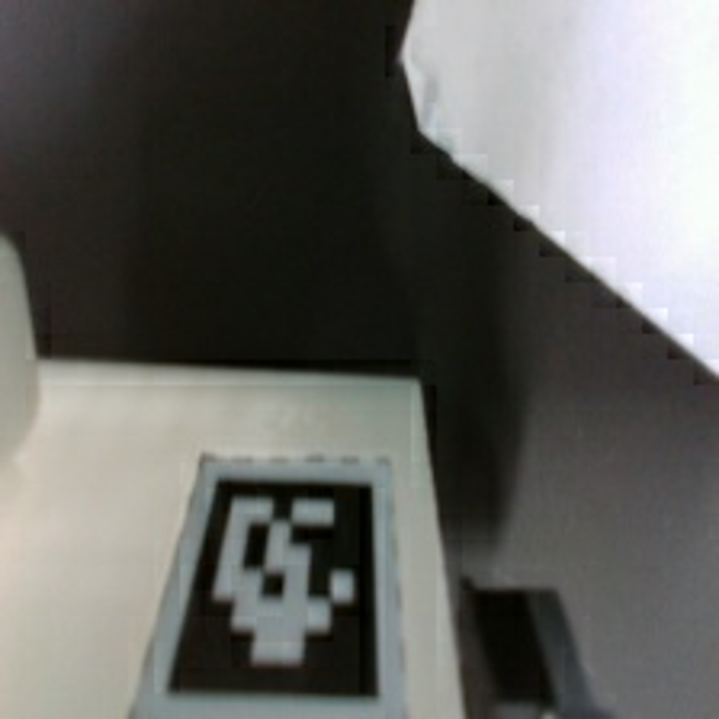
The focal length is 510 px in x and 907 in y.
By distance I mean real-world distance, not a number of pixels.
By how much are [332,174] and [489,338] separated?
31 millimetres

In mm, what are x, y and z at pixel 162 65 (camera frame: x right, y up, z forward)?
(-30, 24, 76)

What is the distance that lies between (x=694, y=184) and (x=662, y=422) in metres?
0.026

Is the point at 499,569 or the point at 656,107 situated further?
the point at 499,569

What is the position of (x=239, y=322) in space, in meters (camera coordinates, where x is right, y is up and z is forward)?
(-0.021, 0.003, 0.087)

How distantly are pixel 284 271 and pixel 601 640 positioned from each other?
0.249ft

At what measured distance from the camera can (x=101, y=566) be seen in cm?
6.6

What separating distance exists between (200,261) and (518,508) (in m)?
0.063

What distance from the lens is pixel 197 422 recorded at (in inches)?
3.19

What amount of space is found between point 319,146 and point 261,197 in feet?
0.035

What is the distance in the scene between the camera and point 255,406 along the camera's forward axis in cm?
8.4

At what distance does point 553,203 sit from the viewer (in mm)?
81

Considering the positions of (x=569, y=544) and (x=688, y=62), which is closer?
(x=688, y=62)

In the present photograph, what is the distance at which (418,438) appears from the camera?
0.269 feet

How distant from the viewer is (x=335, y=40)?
7.6cm

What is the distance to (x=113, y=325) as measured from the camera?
0.086 meters

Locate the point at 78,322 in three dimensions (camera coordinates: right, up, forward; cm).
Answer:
(-4.8, 0.3, 8.6)

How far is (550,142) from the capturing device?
0.256 feet

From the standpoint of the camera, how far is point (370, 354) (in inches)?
3.48
